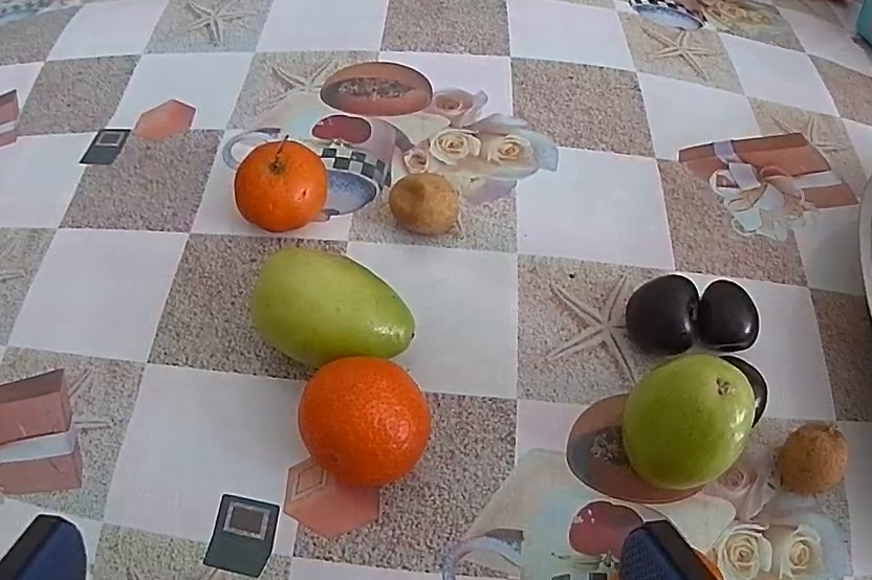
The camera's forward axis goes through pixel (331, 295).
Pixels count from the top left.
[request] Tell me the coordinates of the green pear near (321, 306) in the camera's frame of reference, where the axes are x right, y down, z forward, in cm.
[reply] (-0.8, -0.8, 19.8)
